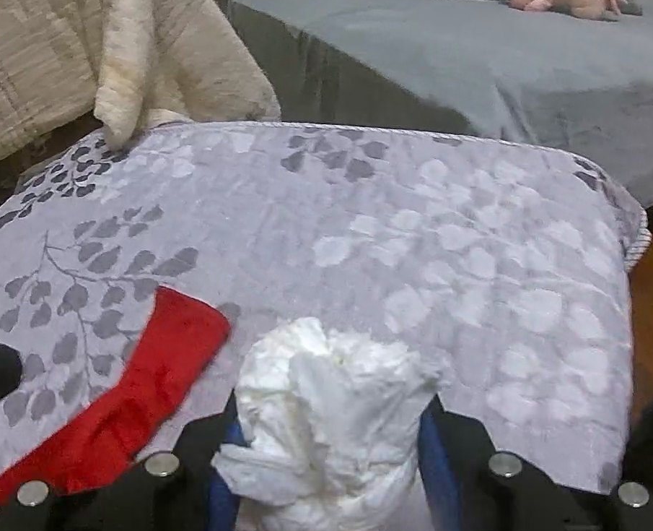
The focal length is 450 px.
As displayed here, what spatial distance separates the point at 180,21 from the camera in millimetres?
466

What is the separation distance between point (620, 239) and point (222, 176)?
11.67 inches

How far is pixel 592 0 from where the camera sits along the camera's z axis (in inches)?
31.03

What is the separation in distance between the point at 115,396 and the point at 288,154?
23.2 centimetres

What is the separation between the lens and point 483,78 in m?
0.536

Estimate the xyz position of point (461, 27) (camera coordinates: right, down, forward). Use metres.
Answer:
(0.258, -0.461, 0.737)

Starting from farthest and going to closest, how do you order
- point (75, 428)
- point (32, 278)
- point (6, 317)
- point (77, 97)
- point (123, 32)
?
1. point (77, 97)
2. point (123, 32)
3. point (32, 278)
4. point (6, 317)
5. point (75, 428)

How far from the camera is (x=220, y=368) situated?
0.211 metres

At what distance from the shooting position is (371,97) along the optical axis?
74.0 centimetres

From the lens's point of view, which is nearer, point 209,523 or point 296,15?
point 209,523

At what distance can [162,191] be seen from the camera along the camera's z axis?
0.348 meters

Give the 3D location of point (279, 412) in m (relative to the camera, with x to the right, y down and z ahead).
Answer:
(-0.010, 0.033, 0.094)

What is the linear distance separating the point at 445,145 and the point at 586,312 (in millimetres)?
181

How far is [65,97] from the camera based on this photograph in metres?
0.453

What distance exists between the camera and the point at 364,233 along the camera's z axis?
0.877 ft

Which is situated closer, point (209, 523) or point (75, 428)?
point (209, 523)

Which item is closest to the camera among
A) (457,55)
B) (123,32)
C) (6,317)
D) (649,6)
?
(6,317)

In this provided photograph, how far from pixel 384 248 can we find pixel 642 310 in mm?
811

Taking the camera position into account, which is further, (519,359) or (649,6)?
(649,6)

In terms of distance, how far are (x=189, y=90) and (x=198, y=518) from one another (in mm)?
560

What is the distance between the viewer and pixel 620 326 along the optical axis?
18.8 cm

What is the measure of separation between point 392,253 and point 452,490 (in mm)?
184

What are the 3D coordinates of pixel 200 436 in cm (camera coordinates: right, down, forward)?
(-2.8, 3.7, 8.9)
